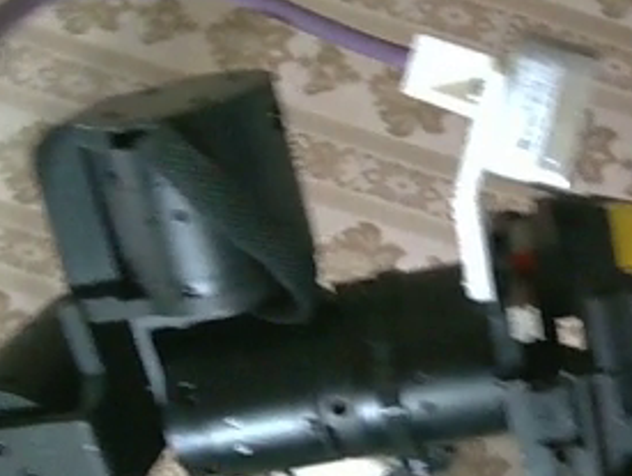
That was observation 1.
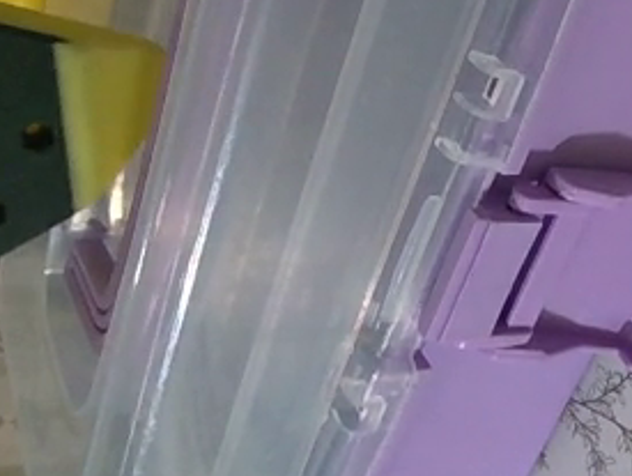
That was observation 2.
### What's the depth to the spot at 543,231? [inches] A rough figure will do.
7in.

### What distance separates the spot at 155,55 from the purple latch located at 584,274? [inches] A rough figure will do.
4in.

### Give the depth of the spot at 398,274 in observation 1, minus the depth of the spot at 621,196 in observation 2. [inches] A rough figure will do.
4in.

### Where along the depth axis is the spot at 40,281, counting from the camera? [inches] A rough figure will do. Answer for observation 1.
30in.

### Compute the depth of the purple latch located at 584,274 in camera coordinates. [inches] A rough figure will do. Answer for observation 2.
8in.

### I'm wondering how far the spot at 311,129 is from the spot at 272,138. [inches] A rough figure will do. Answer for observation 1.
18in.

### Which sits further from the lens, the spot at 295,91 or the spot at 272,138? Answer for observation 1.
The spot at 295,91.

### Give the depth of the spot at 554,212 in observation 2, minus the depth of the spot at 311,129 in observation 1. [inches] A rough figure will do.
-22in.

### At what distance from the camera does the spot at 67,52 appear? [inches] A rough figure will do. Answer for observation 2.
7in.

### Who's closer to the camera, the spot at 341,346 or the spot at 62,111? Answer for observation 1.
The spot at 341,346.

